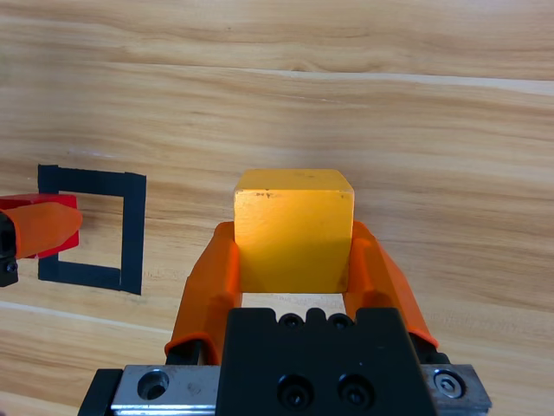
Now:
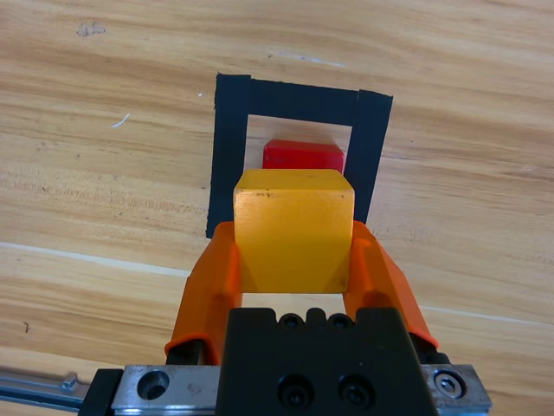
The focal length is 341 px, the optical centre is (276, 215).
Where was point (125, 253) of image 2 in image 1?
out of view
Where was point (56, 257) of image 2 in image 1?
out of view
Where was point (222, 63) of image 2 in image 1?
[41, 158]
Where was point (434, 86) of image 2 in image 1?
[171, 167]
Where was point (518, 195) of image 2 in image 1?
hidden
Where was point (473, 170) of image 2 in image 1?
[209, 226]
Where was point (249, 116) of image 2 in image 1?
[59, 192]
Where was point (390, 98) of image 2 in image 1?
[145, 177]
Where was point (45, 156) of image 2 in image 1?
out of view
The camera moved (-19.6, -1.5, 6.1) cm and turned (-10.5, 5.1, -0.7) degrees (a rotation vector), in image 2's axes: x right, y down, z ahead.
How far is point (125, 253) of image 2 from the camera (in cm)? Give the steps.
Same point in image 1: out of view, so can't triangulate
Depth by eye: about 23.6 cm
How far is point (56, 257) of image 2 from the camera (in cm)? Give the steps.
Same point in image 1: out of view, so can't triangulate
Depth by eye: about 24.1 cm
